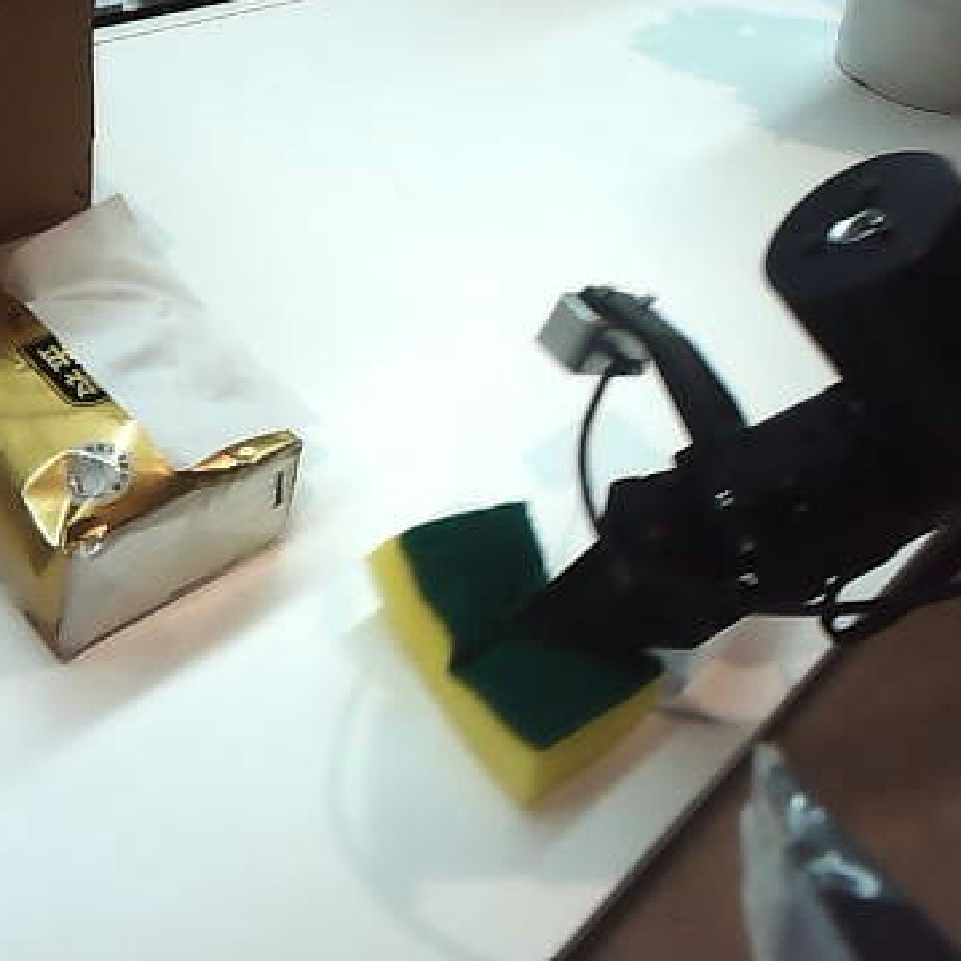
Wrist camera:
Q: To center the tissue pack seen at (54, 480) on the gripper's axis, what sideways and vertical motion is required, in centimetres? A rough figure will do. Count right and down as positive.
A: [-12, 17]
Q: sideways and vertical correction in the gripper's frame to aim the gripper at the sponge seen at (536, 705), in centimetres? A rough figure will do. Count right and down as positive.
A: [4, 24]
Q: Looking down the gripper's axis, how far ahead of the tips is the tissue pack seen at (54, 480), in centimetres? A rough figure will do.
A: 27
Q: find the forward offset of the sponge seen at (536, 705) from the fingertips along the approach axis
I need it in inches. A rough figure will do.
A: 9
